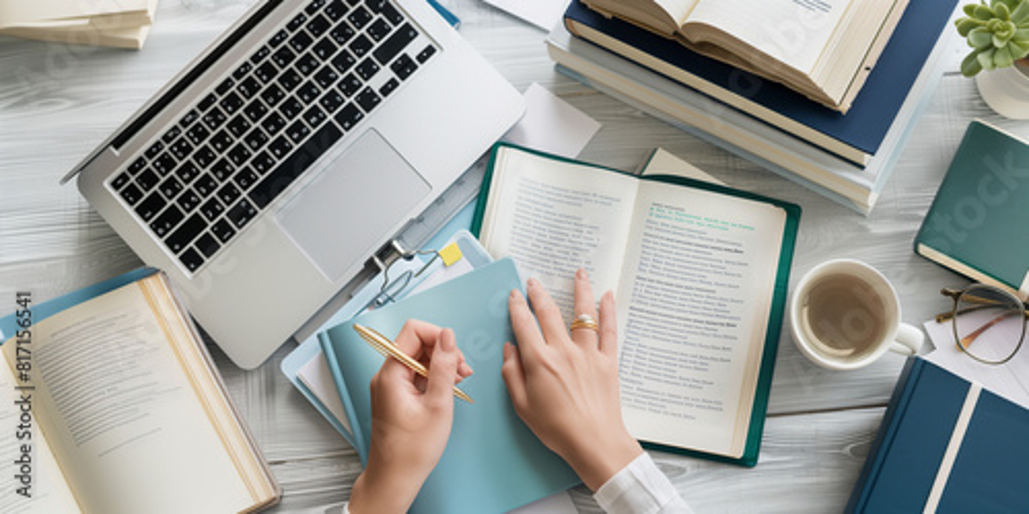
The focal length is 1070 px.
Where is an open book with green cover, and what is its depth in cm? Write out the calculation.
Pixel: (657, 284)
Edge pixels: (501, 144), (764, 391)
Span in pixels = sqrt((764 - 501)^2 + (391 - 144)^2) = 361 px
Physical span: about 27.4 cm
Depth = focal length * physical span / span in pixels = 1070 * 27.4 / 361 = 81.2 cm
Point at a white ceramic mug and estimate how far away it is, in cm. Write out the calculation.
Pixel: (848, 317)
Edge pixels: (793, 295), (920, 344)
Span in pixels = sqrt((920 - 793)^2 + (344 - 295)^2) = 136 px
Physical span: about 10.0 cm
Depth = focal length * physical span / span in pixels = 1070 * 10.0 / 136 = 78.7 cm
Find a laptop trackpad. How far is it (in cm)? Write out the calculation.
Pixel: (352, 204)
Edge pixels: (305, 251), (402, 157)
Span in pixels = sqrt((402 - 305)^2 + (251 - 157)^2) = 135 px
Physical span: about 10.0 cm
Depth = focal length * physical span / span in pixels = 1070 * 10.0 / 135 = 79.3 cm
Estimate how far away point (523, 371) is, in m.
0.780
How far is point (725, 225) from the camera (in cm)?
81.4
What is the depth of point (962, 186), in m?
0.795
